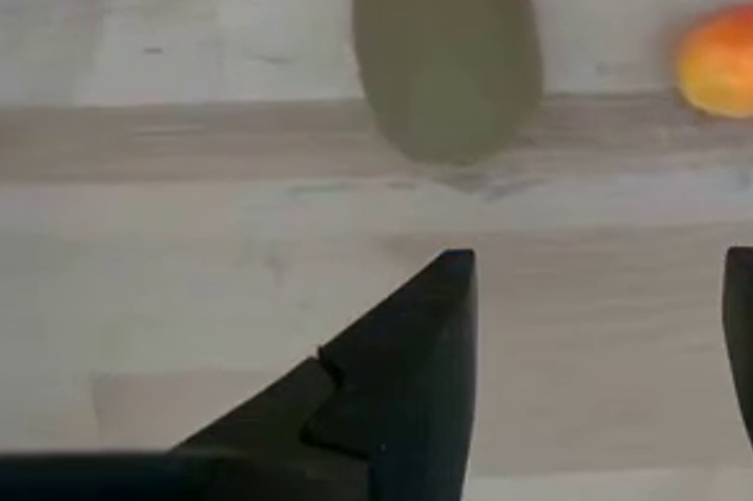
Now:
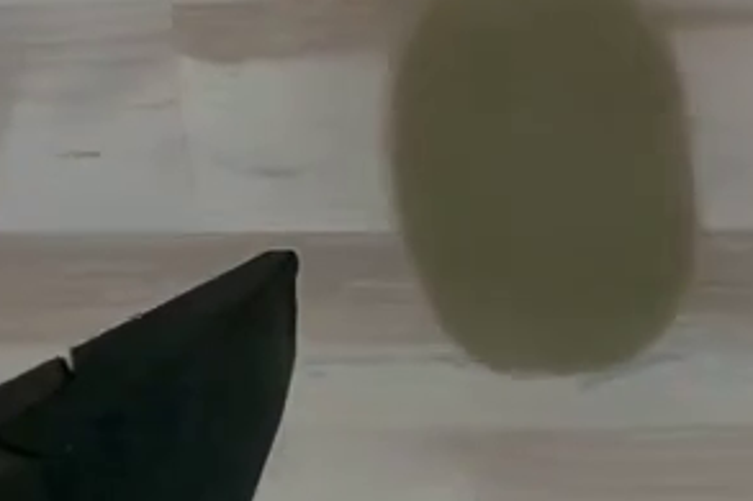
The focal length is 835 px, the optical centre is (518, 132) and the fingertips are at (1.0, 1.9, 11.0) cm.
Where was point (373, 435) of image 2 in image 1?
[349, 240]
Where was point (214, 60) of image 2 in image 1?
out of view
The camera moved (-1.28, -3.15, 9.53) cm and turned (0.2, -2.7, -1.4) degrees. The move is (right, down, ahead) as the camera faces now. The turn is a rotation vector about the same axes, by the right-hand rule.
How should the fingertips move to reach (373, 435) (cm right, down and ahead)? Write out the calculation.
In image 1: (349, 240)
Lens distortion: small
Without the rotation = (349, 240) rotated by (-0.2, 2.7, 1.4) degrees = (387, 238)
Disparity in y = 238 − 435 = -197 px
Pixels from centre = 238 − 132 = 106 px
Depth = (focal length × move down − pixels from centre × move ahead) / disparity = (835 × (-3.15) − 106 × 9.53) / (-197) = (-2630.25 − 1010.18) / (-197) = -3640.43 / (-197) = 18.5 cm
Right of the camera = (x − centre x) × depth / focal length = (373 − 518) × 18.5 / 835 = -3.2 cm
Down from the camera = (y − centre y) × depth / focal length = (435 − 132) × 18.5 / 835 = 6.7 cm
Offset = (right, down, depth) − fingertips = (-3.2, 6.7, 18.5) − (1.0, 1.9, 11.0) = (-4.2, 4.8, 7.5) cm
Between the fingers? no
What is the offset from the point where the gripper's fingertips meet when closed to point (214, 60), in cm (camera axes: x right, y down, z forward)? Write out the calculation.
In image 1: out of view, so can't triangulate
Estimated depth ≈ 16.3 cm
Right of the camera = (x − centre x) × depth / focal length = (214 − 518) × 16.3 / 835 = -5.9 cm
Down from the camera = (y − centre y) × depth / focal length = (60 − 132) × 16.3 / 835 = -1.4 cm
Offset = (right, down, depth) − fingertips = (-5.9, -1.4, 16.3) − (1.0, 1.9, 11.0) = (-6.9, -3.3, 5.3) cm
Between the fingers? no
